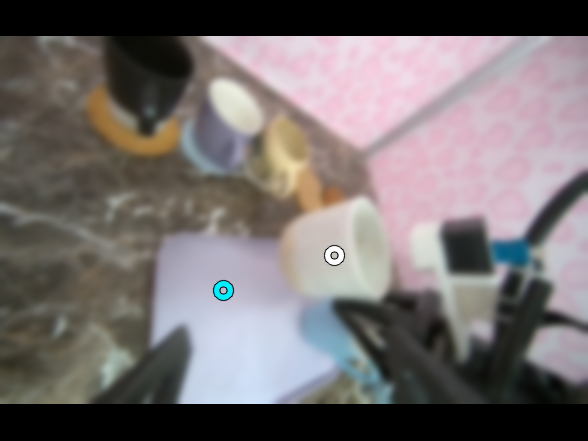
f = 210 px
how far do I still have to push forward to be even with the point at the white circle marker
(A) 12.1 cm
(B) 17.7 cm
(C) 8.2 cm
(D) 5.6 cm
C
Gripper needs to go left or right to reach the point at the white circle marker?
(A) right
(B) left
A
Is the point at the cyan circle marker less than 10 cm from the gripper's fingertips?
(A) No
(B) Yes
A
